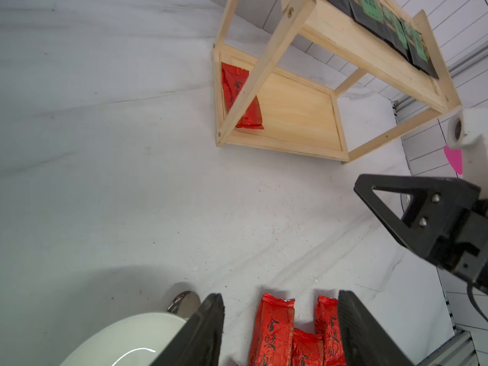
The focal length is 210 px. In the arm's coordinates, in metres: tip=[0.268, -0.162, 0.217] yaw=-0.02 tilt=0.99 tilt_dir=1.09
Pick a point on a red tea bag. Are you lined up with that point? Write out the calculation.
Red tea bag: pixel (308, 343)
Where the gripper would land if lowered straight down: (183, 282)
Error right in the image: about 0.172 m
Error up in the image: about -0.077 m
Image right, in the arm's axes = (cos(yaw), sin(yaw)) = (cos(-0.02), sin(-0.02)) = (1.000, -0.020)
Image up, in the arm's axes = (-sin(yaw), cos(yaw)) = (0.020, 1.000)
Move = error right * image right + error up * image up = 0.172 * (1.000, -0.020) + (-0.077) * (0.020, 1.000) = (0.170, -0.080) m
New position = tip + move = (0.268, -0.162) + (0.170, -0.080) = (0.438, -0.242) m
Distance to move = sqrt(0.170^2 + (-0.080)^2) = 0.188 m
Lined up (within 0.02 m)? 0.188 >= 0.02, so no
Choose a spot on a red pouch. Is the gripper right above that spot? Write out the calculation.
Red pouch: pixel (270, 352)
Where the gripper would land if lowered straight down: (183, 282)
Error right in the image: about 0.108 m
Error up in the image: about -0.076 m
Image right, in the arm's axes = (cos(yaw), sin(yaw)) = (cos(-0.02), sin(-0.02)) = (1.000, -0.020)
Image up, in the arm's axes = (-sin(yaw), cos(yaw)) = (0.020, 1.000)
Move = error right * image right + error up * image up = 0.108 * (1.000, -0.020) + (-0.076) * (0.020, 1.000) = (0.106, -0.078) m
New position = tip + move = (0.268, -0.162) + (0.106, -0.078) = (0.374, -0.240) m
Distance to move = sqrt(0.106^2 + (-0.078)^2) = 0.132 m
Lined up (within 0.02 m)? 0.132 >= 0.02, so no
